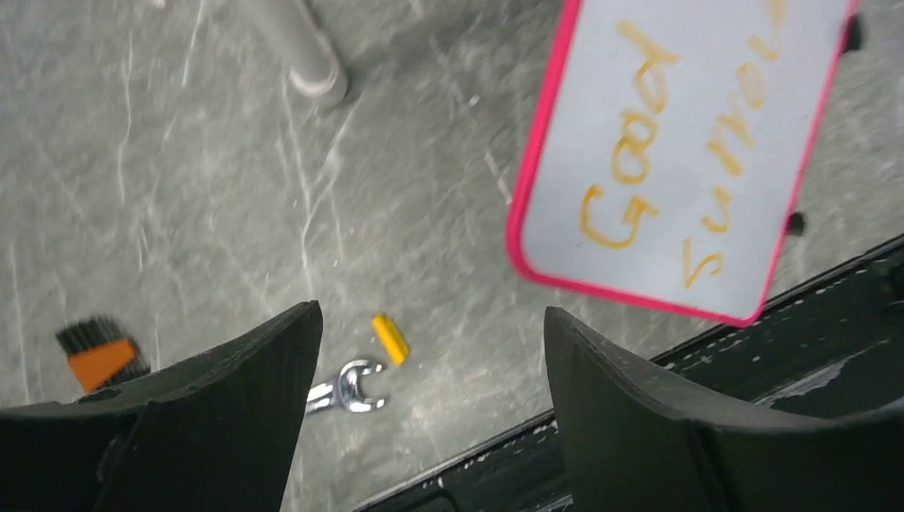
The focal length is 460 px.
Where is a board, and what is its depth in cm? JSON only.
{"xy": [689, 80], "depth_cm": 24.8}
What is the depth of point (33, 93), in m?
0.357
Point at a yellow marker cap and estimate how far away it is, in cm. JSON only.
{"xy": [384, 328], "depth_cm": 36.8}
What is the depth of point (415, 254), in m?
0.372
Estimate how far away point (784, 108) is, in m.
0.316
